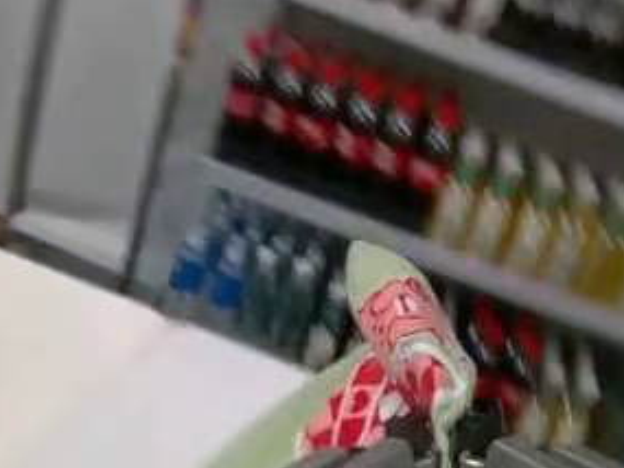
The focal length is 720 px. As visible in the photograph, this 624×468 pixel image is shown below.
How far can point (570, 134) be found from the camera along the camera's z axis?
150.2cm

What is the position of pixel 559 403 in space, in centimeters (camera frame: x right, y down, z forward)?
(47.4, 32.4, 132.9)

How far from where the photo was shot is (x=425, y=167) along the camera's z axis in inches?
50.63

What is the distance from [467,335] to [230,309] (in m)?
0.453

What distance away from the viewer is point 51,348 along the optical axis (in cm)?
56.5

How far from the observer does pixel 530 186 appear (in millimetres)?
1273

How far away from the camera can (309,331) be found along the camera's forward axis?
140.5cm

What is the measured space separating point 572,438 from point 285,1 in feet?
3.565

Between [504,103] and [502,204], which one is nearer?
[502,204]

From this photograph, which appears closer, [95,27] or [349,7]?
[349,7]

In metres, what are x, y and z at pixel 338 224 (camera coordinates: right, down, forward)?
(0.050, -0.017, 1.301)

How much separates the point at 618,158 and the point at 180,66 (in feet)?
3.001

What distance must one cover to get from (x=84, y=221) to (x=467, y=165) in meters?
1.279

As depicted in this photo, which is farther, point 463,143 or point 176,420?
point 463,143

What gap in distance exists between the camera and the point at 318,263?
1.423 m

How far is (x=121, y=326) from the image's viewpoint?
619mm

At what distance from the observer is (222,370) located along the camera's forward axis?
603 mm

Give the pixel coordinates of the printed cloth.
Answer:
(393, 353)
